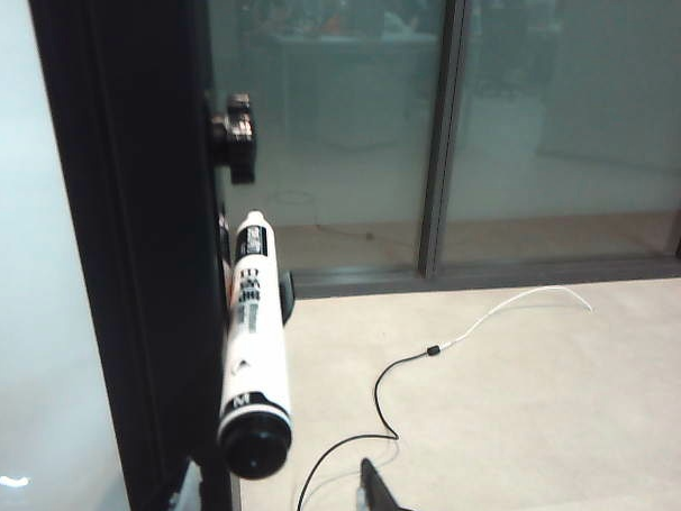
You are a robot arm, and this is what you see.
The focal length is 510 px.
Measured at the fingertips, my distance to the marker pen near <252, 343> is 1.6 in.
